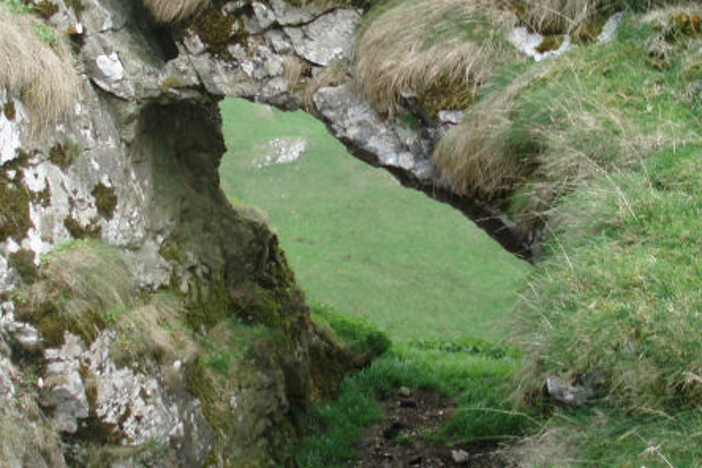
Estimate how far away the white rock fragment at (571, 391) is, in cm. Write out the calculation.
Edges: (543, 385), (591, 399)
Real span: about 25.6 cm
Span in pixels = sqrt((591 - 543)^2 + (399 - 385)^2) = 50 px
Focal length: about 850 px
Depth = focal length * real span / span in pixels = 850 * 25.6 / 50 = 435.2 cm
